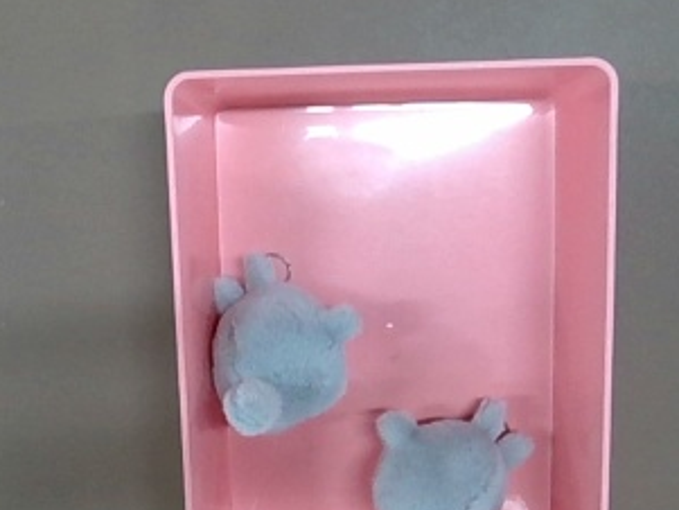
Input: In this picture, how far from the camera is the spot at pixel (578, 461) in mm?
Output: 531
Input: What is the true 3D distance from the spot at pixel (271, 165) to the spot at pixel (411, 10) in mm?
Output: 132
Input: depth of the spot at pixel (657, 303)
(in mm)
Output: 576
